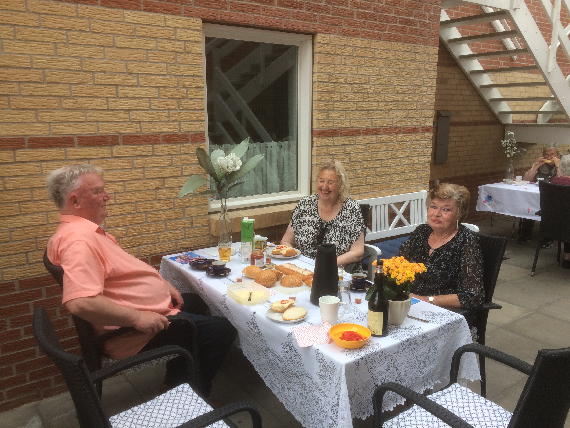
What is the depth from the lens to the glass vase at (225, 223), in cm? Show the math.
Edges: (224, 204), (224, 246)
Physical span across the view: about 26.5 cm
Apparent span = 246 - 204 = 42 px
Focal length: about 480 px
Distance from the camera = focal length * physical span / apparent span = 480 * 26.5 / 42 = 302.9 cm
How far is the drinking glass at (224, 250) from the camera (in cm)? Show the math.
Edges: (226, 241), (225, 262)
Physical span across the view: about 12.3 cm
Apparent span = sqrt((226 - 225)^2 + (262 - 241)^2) = 21 px
Distance from the camera = focal length * physical span / apparent span = 480 * 12.3 / 21 = 281.1 cm
